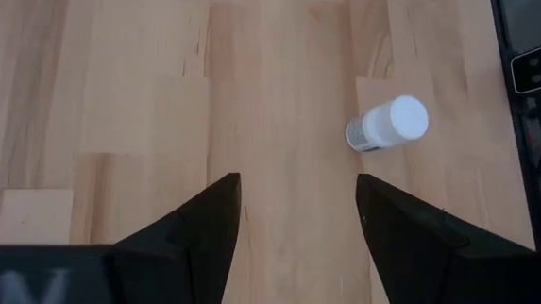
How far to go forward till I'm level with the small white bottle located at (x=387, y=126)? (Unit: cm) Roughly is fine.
Approximately 12cm
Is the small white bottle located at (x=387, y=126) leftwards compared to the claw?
Nope
